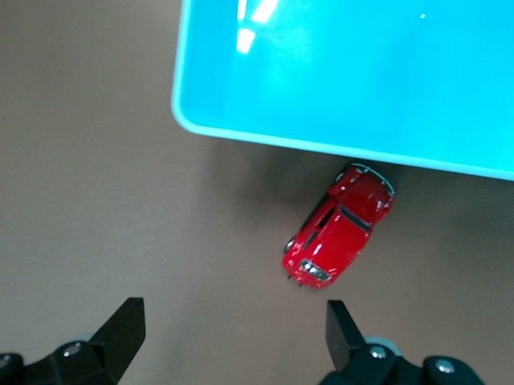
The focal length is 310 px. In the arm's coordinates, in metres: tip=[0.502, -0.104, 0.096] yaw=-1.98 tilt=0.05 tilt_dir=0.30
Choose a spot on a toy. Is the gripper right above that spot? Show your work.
Toy: at (357, 200)
Where the gripper would land: (249, 253)
Offset right in the picture ≈ 0.085 m
Offset up in the picture ≈ 0.048 m
Picture right, in the arm's axes = (cos(yaw), sin(yaw)) = (cos(-1.98), sin(-1.98)) = (-0.398, -0.917)
Picture up, in the arm's axes = (-sin(yaw), cos(yaw)) = (0.917, -0.398)
Move = offset right × picture right + offset up × picture up = 0.085 × (-0.398, -0.917) + 0.048 × (0.917, -0.398) = (0.010, -0.097) m
Goal = tip + move = (0.502, -0.104) + (0.010, -0.097) = (0.512, -0.201) m
Distance to move = √(0.010² + (-0.097)²) = 0.098 m
Lined up (within 0.02 m)? 0.098 ≥ 0.02, so no
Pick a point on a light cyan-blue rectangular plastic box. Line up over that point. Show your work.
Light cyan-blue rectangular plastic box: at (404, 82)
Where the gripper would land: (249, 253)
Offset right in the picture ≈ 0.128 m
Offset up in the picture ≈ 0.142 m
Picture right, in the arm's axes = (cos(yaw), sin(yaw)) = (cos(-1.98), sin(-1.98)) = (-0.398, -0.917)
Picture up, in the arm's axes = (-sin(yaw), cos(yaw)) = (0.917, -0.398)
Move = offset right × picture right + offset up × picture up = 0.128 × (-0.398, -0.917) + 0.142 × (0.917, -0.398) = (0.079, -0.174) m
Goal = tip + move = (0.502, -0.104) + (0.079, -0.174) = (0.581, -0.278) m
Distance to move = √(0.079² + (-0.174)²) = 0.191 m
Lined up already (within 0.02 m)? 0.191 ≥ 0.02, so no
